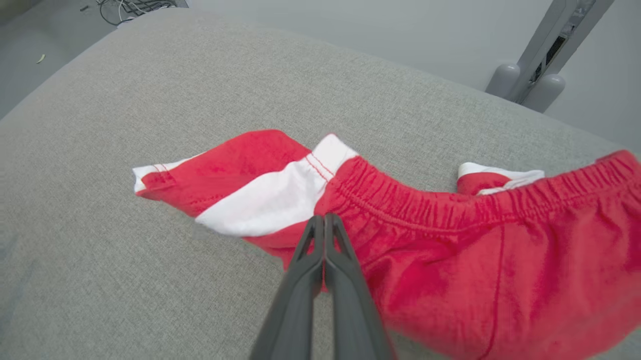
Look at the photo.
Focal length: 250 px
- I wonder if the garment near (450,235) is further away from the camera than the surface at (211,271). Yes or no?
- no
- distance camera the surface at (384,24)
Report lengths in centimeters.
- about 49.5 cm
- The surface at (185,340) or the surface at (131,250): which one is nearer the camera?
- the surface at (185,340)
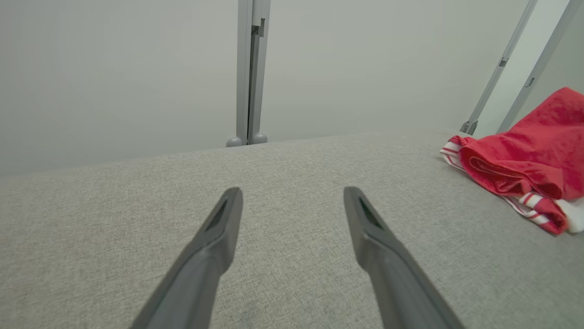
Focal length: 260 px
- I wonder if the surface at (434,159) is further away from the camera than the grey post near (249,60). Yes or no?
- no
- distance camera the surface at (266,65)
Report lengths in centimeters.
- about 60.1 cm
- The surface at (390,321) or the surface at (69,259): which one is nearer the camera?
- the surface at (390,321)
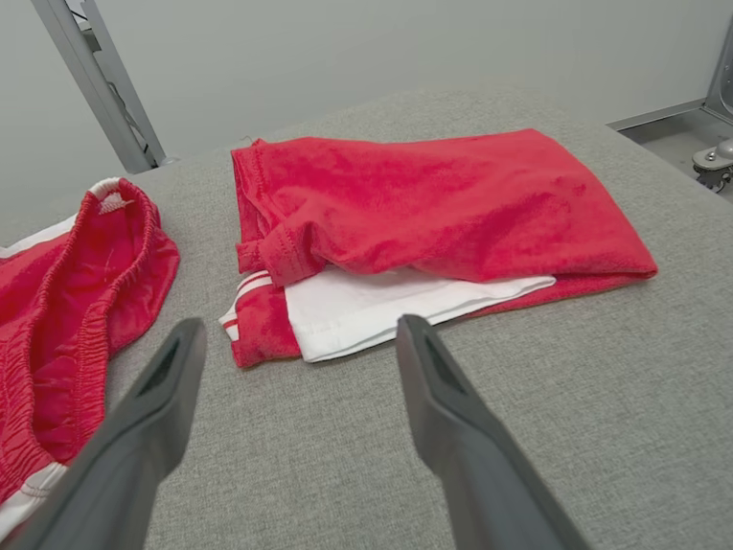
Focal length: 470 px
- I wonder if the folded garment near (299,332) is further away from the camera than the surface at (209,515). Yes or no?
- yes
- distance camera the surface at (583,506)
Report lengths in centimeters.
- about 18.3 cm
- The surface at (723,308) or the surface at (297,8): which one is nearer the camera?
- the surface at (723,308)
